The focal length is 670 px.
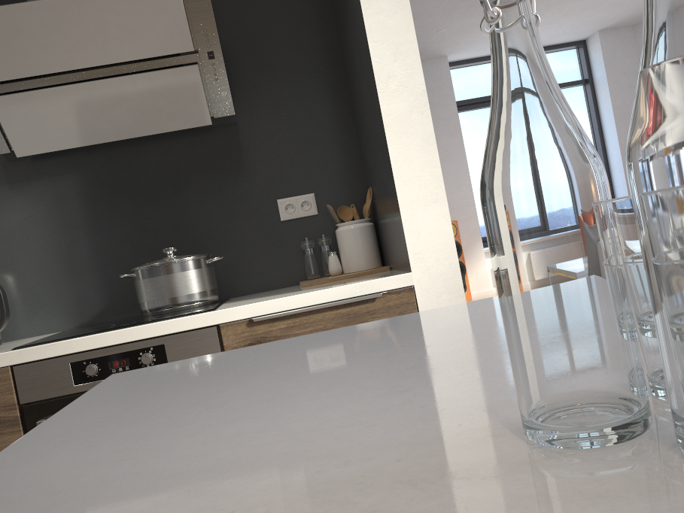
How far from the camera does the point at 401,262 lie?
7.14ft

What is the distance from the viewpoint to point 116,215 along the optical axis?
8.33 ft

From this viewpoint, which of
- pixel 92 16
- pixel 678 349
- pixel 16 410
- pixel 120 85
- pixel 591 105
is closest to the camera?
pixel 678 349

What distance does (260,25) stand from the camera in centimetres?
259

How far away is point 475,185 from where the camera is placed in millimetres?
8607

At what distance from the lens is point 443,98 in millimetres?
8099

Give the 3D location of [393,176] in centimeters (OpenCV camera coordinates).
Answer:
(16, -24, 203)

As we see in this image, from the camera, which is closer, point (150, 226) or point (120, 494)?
point (120, 494)

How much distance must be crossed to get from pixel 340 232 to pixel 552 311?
7.11ft

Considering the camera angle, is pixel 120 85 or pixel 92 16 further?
pixel 120 85

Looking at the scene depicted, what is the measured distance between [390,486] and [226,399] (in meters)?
0.33

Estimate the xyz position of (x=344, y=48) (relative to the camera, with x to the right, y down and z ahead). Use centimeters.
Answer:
(1, -79, 252)

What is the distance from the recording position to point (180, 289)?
7.43 ft

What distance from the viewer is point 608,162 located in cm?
864

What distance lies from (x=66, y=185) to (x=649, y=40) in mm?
2531

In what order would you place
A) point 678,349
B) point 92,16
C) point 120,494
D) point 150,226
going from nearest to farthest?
point 678,349 < point 120,494 < point 92,16 < point 150,226

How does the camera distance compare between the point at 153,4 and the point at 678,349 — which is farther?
the point at 153,4

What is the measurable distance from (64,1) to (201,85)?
505 millimetres

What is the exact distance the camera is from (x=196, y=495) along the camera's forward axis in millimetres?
370

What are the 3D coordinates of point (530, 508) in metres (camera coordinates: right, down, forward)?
(0.08, 0.10, 0.27)

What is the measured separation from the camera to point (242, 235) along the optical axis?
2581 millimetres

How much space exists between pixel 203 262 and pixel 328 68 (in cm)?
92

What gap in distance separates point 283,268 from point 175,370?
1.72 metres
